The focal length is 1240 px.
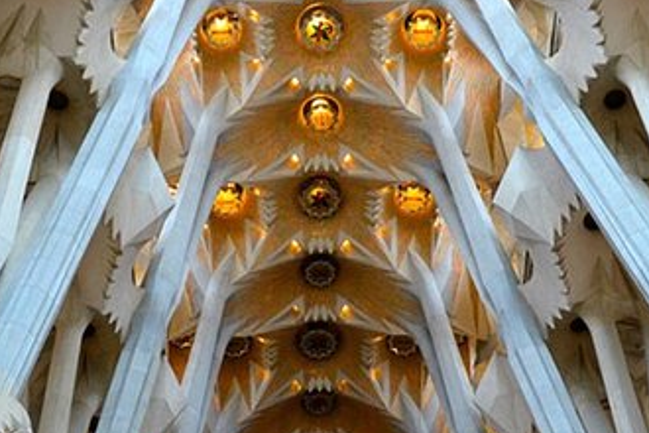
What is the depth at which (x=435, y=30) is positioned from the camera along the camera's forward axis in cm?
2026

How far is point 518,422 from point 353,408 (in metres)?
8.35

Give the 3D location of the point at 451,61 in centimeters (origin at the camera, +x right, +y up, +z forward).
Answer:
(204, 249, 1997)

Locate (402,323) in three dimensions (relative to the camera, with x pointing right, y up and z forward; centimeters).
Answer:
(143, -197, 2289)

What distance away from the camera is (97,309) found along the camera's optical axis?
14.7 meters

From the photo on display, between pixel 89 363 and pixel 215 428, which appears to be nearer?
pixel 89 363

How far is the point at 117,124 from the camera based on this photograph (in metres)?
13.1

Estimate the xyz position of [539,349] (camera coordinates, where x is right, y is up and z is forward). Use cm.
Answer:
(267, -164, 1539)

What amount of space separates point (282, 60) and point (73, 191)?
9067mm

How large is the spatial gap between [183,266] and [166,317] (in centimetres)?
146

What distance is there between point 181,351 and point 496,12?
32.3 feet

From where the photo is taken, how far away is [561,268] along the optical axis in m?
14.9

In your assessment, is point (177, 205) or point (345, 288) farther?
point (345, 288)

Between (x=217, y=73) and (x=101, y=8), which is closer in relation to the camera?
(x=101, y=8)

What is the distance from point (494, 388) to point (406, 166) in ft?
15.2

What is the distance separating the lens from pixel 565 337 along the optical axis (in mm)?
16075

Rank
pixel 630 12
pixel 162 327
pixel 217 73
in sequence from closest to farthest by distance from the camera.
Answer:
pixel 630 12, pixel 162 327, pixel 217 73

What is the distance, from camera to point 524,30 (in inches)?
590

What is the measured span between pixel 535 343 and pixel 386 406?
30.0ft

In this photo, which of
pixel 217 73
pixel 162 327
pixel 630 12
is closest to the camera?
pixel 630 12

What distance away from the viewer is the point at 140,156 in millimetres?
15586

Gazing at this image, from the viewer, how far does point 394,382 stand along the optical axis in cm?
2452

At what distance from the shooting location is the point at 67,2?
13.0 m
